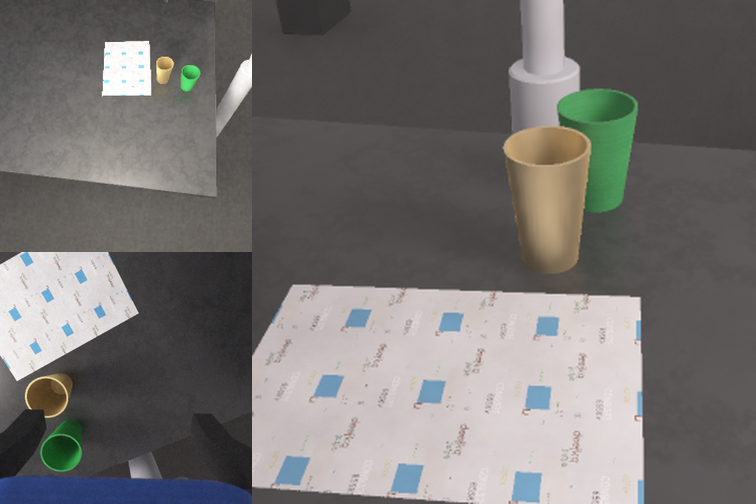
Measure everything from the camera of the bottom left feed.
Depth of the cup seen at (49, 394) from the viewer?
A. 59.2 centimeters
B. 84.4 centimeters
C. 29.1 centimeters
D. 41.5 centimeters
D
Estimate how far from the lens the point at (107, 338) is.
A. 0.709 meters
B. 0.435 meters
B
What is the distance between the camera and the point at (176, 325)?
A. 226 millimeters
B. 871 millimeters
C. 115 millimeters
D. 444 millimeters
D
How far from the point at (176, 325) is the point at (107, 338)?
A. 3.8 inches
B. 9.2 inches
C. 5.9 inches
C
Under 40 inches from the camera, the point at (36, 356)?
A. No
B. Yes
B
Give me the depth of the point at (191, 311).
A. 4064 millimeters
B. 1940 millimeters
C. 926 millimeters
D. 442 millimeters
D
